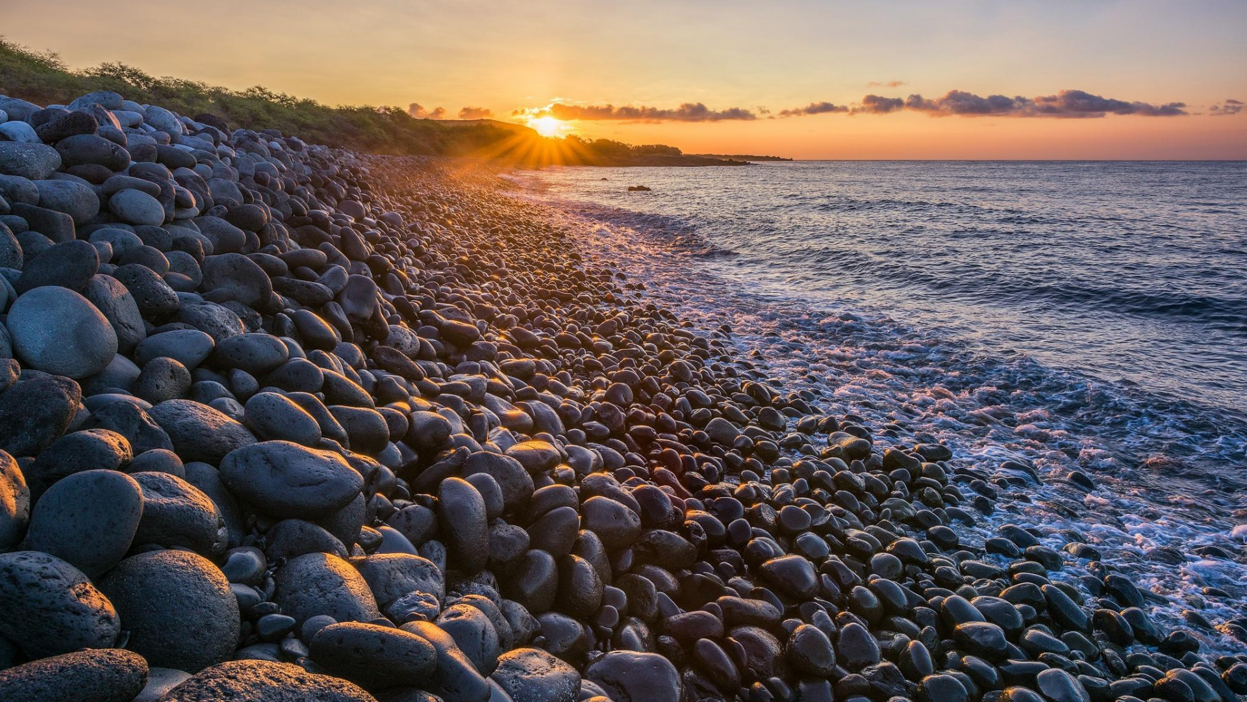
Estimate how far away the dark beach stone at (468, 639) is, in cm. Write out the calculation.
Endpoints: (443, 610), (495, 667)
Real size ≈ 33.0 cm
Size in the image = √((495 - 443)² + (667 - 610)²) = 77 px
Focal length ≈ 580 px
Distance = focal length · real size / size in the image = 580 · 33.0 / 77 = 248.6 cm
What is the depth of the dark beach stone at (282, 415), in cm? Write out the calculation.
Endpoints: (244, 414), (319, 425)
Real size ≈ 38.5 cm
Size in the image = √((319 - 244)² + (425 - 414)²) = 76 px
Distance = focal length · real size / size in the image = 580 · 38.5 / 76 = 293.8 cm
